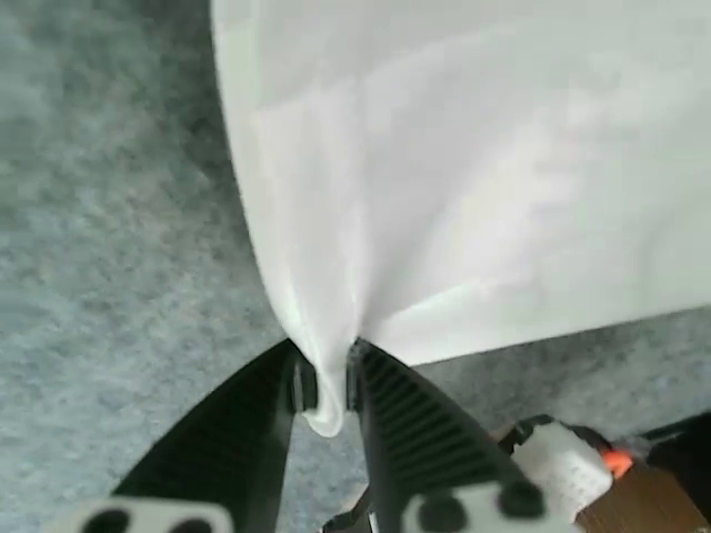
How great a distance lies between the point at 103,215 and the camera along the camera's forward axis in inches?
4.12

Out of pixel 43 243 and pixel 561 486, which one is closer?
pixel 43 243

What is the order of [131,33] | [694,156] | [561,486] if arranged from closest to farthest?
[131,33] → [694,156] → [561,486]

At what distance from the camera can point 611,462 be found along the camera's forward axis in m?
0.230

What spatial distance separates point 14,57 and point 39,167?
20 millimetres

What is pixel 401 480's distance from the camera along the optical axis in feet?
0.280

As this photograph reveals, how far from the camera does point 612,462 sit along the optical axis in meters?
0.230

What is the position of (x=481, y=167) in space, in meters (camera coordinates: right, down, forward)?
(0.029, -0.023, 0.113)

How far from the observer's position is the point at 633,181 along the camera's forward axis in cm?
12.8

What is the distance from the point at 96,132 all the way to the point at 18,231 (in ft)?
0.094

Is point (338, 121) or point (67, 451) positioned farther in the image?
point (67, 451)

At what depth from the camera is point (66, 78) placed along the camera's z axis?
0.286 ft

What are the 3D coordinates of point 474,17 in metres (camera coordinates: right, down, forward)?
(0.023, -0.047, 0.094)

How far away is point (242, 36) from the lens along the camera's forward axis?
88 millimetres

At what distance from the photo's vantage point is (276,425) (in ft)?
0.322

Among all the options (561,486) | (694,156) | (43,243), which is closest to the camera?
(43,243)

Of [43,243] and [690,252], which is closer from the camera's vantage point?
[43,243]

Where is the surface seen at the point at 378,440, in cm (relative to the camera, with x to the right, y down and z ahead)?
(0.5, 3.3, 9.6)

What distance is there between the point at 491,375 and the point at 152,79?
0.137 meters

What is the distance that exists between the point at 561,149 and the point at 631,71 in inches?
0.81

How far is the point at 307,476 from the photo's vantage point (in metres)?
0.189

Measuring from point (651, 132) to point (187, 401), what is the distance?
0.142 metres

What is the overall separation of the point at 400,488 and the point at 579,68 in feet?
0.295
